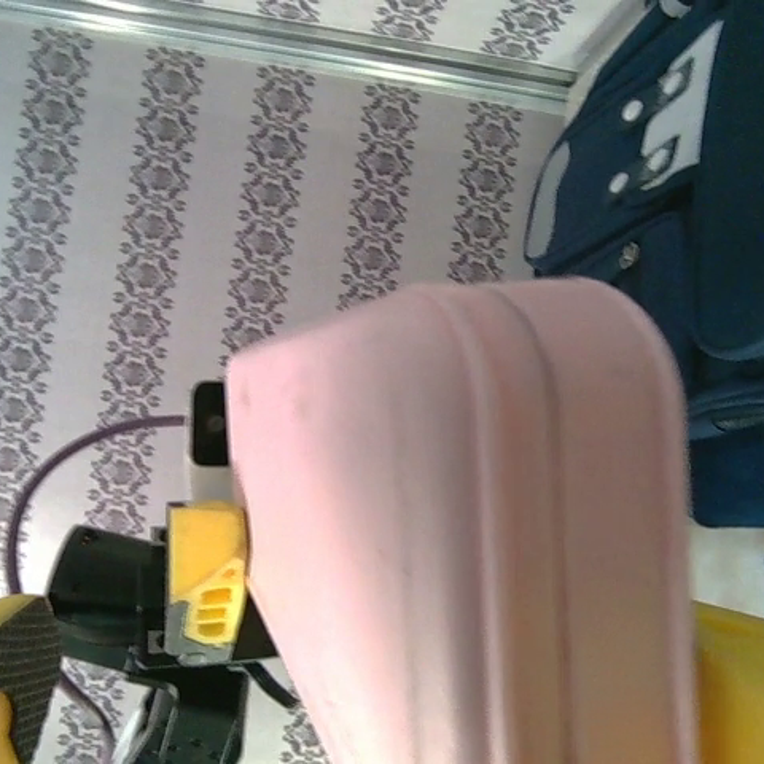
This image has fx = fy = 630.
the bag at (688, 191) distance along gripper axis = 11.1 in
the bag at (688, 191) left-right relation to gripper = Right
